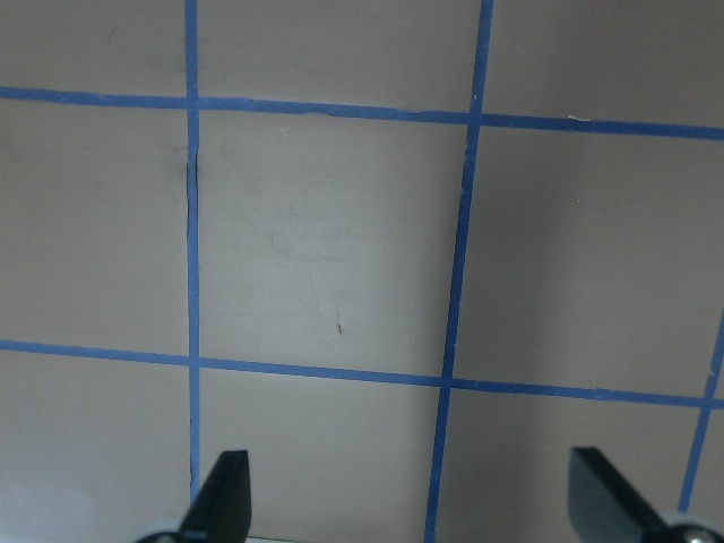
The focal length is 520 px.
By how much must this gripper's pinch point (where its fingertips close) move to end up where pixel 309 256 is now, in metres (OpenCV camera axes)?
(-0.064, -0.071, 0.311)

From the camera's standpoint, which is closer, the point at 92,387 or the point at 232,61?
the point at 232,61

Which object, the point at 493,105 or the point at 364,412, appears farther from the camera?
the point at 364,412

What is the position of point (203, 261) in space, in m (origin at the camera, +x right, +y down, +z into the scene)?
(-0.150, -0.008, 0.478)

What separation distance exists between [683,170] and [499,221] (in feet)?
0.514

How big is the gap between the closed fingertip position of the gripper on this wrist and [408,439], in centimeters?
36.1

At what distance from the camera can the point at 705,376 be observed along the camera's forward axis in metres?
0.474

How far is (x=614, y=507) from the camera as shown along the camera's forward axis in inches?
4.64

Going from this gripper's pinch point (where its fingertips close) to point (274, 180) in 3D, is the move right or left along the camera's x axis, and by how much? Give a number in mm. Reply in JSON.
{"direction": "left", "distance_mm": 93}

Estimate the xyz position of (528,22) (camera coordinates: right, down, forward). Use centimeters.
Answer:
(13.0, -19.9, 41.9)

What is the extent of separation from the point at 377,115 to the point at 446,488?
35.9 centimetres

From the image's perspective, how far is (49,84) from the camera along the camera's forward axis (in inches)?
17.77

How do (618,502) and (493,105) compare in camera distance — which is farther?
(493,105)

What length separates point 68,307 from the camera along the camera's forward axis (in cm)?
49.5

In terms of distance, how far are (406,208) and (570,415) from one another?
248mm

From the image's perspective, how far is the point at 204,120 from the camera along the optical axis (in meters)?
0.450

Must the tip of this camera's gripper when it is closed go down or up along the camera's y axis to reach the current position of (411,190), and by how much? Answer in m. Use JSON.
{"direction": "up", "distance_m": 0.128}

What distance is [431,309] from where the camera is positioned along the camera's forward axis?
47.5 cm

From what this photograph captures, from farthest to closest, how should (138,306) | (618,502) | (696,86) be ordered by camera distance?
(138,306) → (696,86) → (618,502)

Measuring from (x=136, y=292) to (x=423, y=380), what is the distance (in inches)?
11.06

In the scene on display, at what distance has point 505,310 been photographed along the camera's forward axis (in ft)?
1.546

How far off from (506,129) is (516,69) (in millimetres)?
48

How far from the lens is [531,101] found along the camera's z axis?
1.417ft

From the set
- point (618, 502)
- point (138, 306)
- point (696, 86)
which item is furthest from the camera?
point (138, 306)

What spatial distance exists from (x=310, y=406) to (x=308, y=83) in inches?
11.63

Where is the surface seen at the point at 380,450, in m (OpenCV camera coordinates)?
(0.013, 0.176, 0.509)

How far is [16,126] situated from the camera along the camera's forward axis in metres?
0.461
